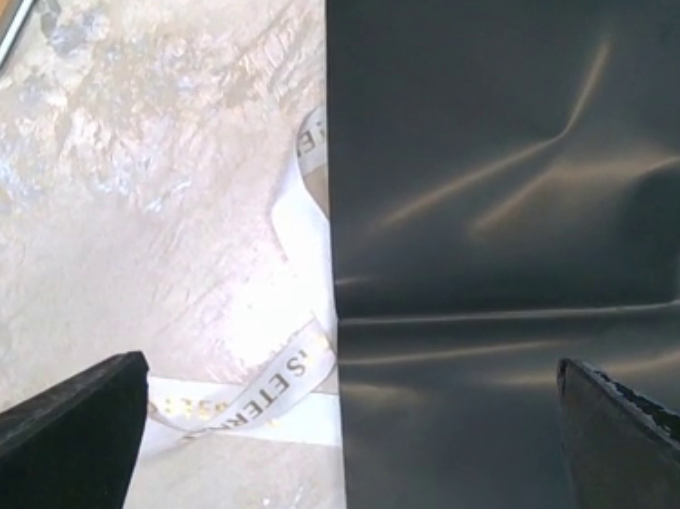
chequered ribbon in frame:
0
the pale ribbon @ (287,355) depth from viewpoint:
0.342 metres
